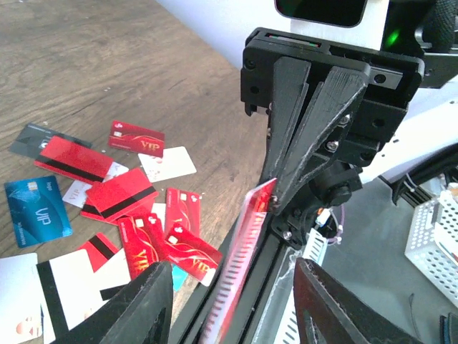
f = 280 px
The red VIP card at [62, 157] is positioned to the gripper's left.
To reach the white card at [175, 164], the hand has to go left.
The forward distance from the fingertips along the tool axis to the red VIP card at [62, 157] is 283 mm.
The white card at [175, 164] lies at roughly 465 mm from the camera.
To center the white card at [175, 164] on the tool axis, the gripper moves 94 mm left and 109 mm down.
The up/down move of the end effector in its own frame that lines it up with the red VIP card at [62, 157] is 67 mm down.
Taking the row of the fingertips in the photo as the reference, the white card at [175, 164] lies above it.
